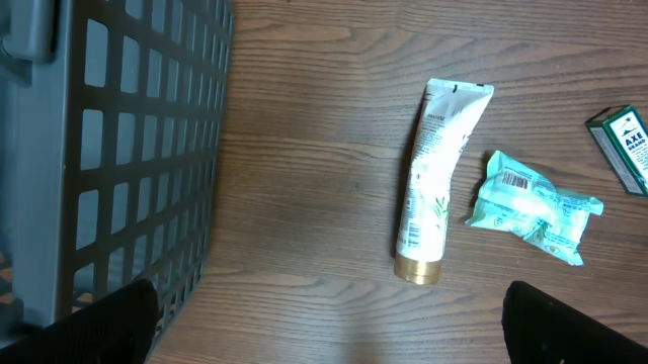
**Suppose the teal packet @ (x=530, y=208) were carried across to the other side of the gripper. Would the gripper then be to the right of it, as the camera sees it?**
Yes

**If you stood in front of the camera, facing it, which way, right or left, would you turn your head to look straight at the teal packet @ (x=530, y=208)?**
Left

